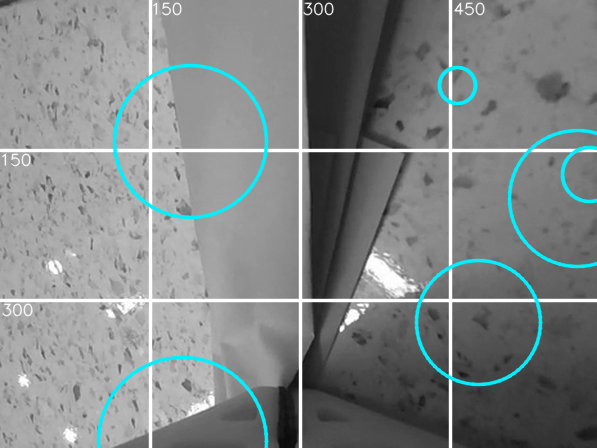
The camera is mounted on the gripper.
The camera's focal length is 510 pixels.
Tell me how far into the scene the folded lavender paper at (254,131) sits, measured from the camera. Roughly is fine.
Maybe 8cm.

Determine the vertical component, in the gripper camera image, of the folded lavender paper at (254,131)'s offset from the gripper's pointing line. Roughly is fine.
It's 5cm up.

